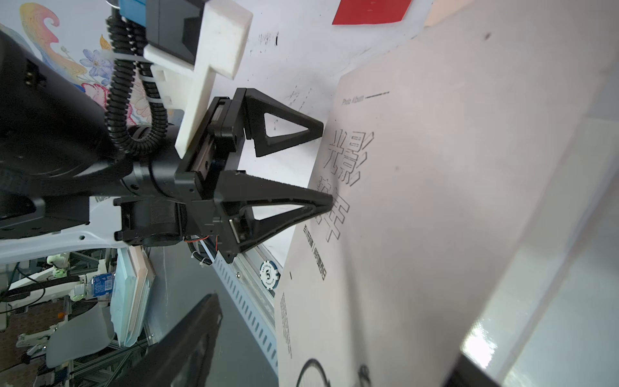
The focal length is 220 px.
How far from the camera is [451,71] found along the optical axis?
0.079m

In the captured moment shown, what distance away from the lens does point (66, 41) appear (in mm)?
457

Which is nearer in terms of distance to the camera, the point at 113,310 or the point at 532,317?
the point at 532,317

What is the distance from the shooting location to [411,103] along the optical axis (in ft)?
0.315

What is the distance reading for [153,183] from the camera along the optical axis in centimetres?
15.8

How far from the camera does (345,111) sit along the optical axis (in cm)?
17.0

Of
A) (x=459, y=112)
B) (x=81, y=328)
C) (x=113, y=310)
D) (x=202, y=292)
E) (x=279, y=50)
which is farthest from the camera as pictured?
(x=81, y=328)

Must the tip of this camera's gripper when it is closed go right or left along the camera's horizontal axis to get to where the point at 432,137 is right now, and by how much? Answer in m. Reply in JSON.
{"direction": "right", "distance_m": 0.047}

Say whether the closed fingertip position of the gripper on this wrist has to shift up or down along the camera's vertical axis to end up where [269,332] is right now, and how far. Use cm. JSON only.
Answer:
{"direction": "down", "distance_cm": 15.3}

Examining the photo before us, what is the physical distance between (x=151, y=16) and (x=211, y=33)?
29 mm

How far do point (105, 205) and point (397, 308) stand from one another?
0.392m

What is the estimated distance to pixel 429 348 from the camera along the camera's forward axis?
0.067 meters

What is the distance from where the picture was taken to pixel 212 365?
41.8 cm

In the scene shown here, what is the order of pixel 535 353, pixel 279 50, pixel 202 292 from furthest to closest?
pixel 202 292 → pixel 279 50 → pixel 535 353

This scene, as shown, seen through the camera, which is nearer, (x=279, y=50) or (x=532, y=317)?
(x=532, y=317)

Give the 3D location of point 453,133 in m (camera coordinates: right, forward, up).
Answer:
(0.050, 0.071, 0.016)

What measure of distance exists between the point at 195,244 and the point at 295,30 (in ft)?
1.428

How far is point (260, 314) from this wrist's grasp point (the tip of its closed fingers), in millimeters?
286

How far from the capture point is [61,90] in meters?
0.116

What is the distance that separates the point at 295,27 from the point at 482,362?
0.390m

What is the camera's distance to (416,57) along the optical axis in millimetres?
102

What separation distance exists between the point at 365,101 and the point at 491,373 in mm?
186

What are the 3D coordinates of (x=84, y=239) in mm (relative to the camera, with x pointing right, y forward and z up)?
(-297, 294, -69)

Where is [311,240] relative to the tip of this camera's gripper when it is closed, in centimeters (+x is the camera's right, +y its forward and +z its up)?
(0.6, 7.9, 1.0)

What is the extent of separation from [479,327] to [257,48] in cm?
43.0

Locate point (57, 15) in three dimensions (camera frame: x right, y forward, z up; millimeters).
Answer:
(-495, 434, 319)

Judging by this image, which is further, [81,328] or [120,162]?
[81,328]
